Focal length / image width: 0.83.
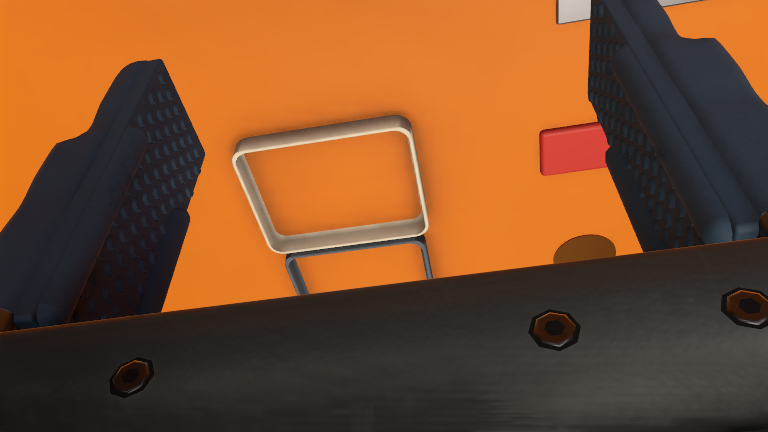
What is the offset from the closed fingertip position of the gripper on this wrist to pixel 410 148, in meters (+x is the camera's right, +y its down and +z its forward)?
(0.017, -0.007, 0.231)

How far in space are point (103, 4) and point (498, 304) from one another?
333mm

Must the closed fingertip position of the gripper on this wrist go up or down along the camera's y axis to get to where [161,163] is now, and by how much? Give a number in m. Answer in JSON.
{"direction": "down", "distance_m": 0.021}

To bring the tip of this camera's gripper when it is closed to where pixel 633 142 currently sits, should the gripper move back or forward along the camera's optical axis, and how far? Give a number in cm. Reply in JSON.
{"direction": "back", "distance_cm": 3.0}

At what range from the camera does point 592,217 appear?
438mm

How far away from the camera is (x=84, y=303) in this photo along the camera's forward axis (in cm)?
10.4

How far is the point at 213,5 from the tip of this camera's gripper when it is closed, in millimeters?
218

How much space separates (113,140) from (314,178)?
0.291 metres

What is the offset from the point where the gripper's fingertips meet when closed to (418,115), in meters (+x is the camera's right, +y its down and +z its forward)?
(0.021, -0.027, 0.231)

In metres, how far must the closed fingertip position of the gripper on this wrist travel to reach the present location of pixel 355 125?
0.231

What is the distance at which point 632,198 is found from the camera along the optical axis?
0.390 feet

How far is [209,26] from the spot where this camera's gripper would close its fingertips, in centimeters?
22.4

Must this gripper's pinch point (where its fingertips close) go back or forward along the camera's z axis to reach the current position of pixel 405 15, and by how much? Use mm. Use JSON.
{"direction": "forward", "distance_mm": 189}

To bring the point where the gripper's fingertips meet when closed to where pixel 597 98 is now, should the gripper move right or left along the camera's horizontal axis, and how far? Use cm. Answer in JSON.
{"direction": "right", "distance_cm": 4.8}

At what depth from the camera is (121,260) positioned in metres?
0.116

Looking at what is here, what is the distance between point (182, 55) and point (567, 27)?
0.209 m

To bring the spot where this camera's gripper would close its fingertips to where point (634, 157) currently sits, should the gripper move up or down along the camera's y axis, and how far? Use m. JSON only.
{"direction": "down", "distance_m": 0.022}

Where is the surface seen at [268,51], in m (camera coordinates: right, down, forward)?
(-0.063, -0.090, 0.353)

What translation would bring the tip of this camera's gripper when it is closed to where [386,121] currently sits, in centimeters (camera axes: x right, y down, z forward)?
(0.2, -2.3, 22.6)

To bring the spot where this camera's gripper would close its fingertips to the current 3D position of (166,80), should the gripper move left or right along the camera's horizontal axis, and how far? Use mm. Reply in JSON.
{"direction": "left", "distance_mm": 48}
